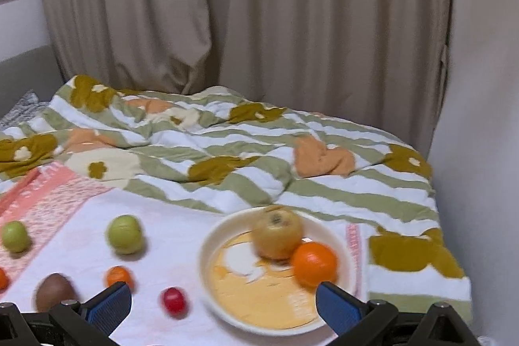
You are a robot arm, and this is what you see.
**To drag the brown kiwi away from the yellow-brown pear, should I pull it leftward in the picture?**
yes

**After turning this image 90 degrees to the left, is the brown kiwi in the top or bottom half?**
bottom

